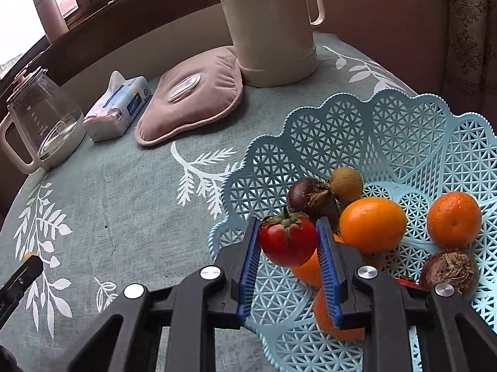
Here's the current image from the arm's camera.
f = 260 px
<question>To put the tissue pack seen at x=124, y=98 on the opposite side of the tomato seen at x=288, y=236 in the camera's view, should it be moved left or right?</question>
<answer>right</answer>
<question>In a horizontally flipped print of this photo, which half, right or left, should you tell a friend to check for the tissue pack?</question>
<answer>right</answer>
<question>Which direction, left or right, would a camera pan that heads toward the light blue lattice basket seen at x=412, y=150?</question>
<answer>right</answer>
<question>Would rotating the camera to the right push the light blue lattice basket seen at x=412, y=150 further from the centre of view?</question>
<answer>no</answer>
